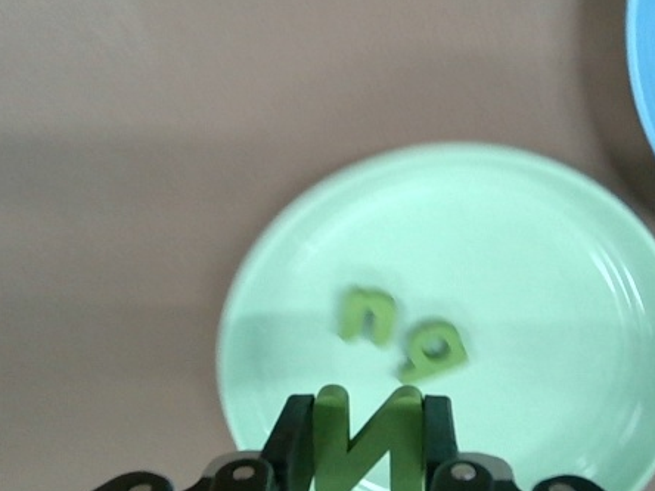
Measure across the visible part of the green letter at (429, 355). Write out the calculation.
True size: about 2.2 cm
Endpoints: (420, 327), (435, 373)
Size in the image = sqrt((435 - 420)^2 + (373 - 327)^2) = 48 px
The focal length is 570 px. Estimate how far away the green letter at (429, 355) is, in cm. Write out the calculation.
Distance from the camera = focal length * true size / size in the image = 570 * 2.2 / 48 = 26.1 cm
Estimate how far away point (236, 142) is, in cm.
24.2
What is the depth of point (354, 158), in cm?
24.3
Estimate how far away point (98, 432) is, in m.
0.278
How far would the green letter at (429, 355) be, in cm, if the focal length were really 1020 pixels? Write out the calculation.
Distance from the camera = focal length * true size / size in the image = 1020 * 2.2 / 48 = 46.8 cm
